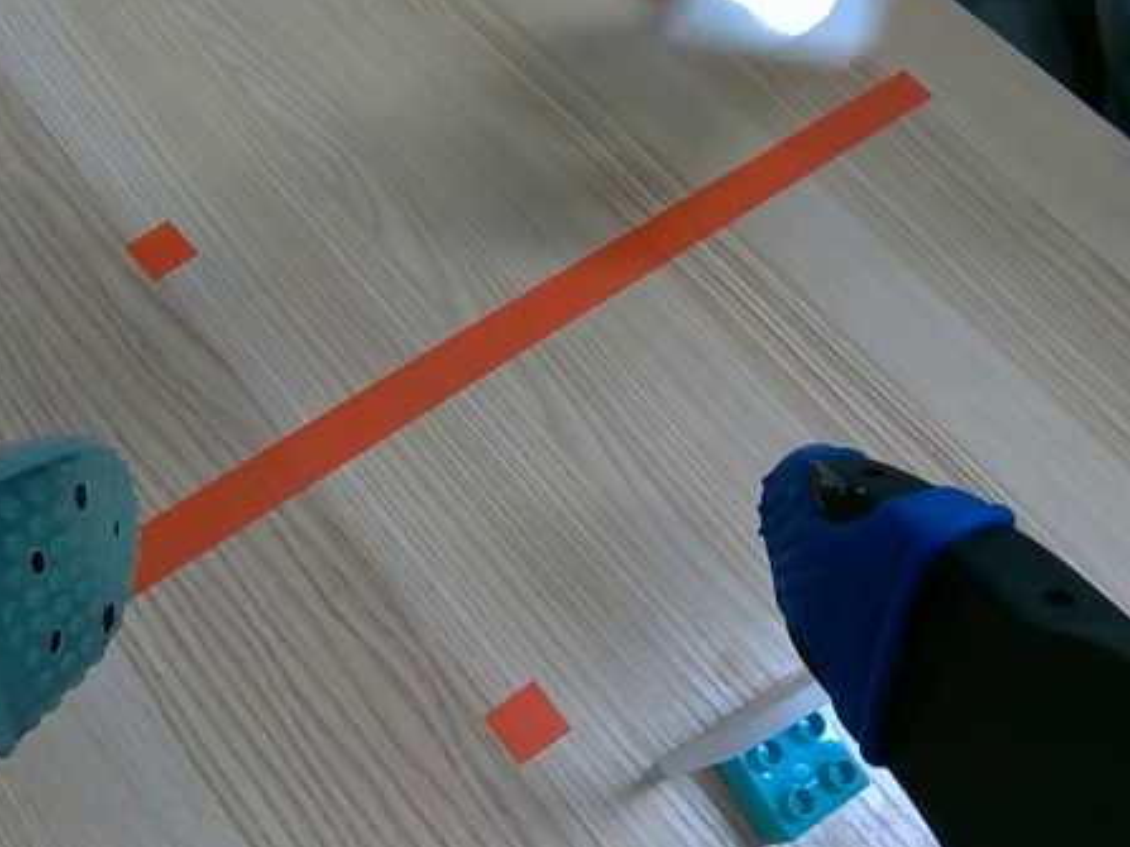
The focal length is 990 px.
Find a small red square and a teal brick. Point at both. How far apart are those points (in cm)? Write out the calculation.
Small red square: pixel (522, 724), depth ~ 30.8 cm
Teal brick: pixel (792, 777), depth ~ 28.9 cm
Gap in the image plane ~ 8.0 cm
Depth gap = 30.8 - 28.9 = 1.9 cm
Total distance = sqrt(gap in the image plane**2 + depth gap**2) = sqrt(8.0**2 + 1.9**2) = 8.2 cm
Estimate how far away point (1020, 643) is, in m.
0.082
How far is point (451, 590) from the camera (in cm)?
32.4
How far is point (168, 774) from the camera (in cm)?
28.8
